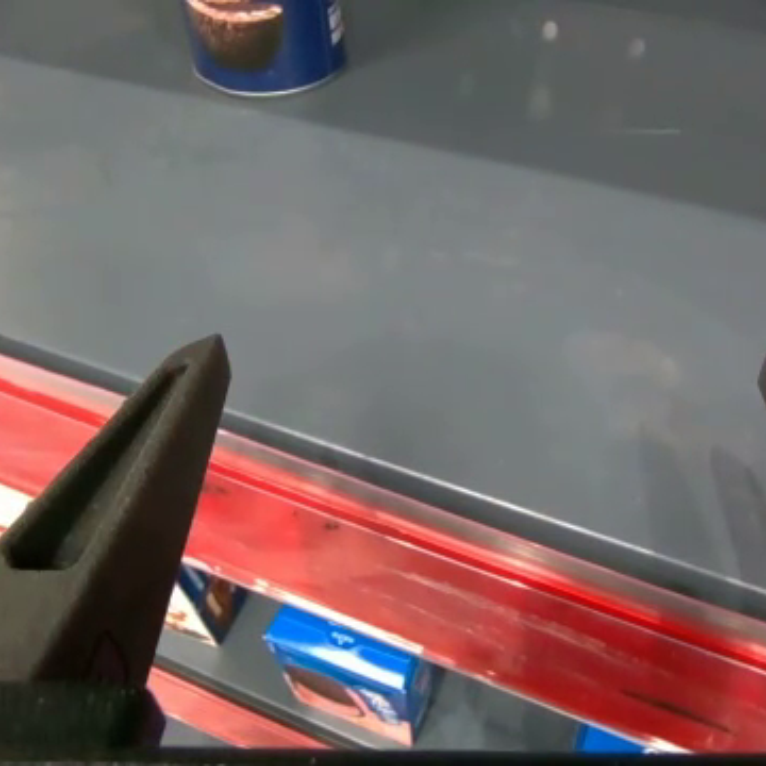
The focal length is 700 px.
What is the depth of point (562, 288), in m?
0.201
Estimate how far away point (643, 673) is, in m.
0.156
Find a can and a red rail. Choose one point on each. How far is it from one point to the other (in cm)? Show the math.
Can: pixel (267, 45), depth ~ 25.6 cm
Red rail: pixel (696, 679), depth ~ 15.2 cm
Gap across the image ~ 22.5 cm
Depth gap = 25.6 - 15.2 = 10.4 cm
Distance = sqrt(gap across the image**2 + depth gap**2) = sqrt(22.5**2 + 10.4**2) = 24.8 cm
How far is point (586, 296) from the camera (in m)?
0.199
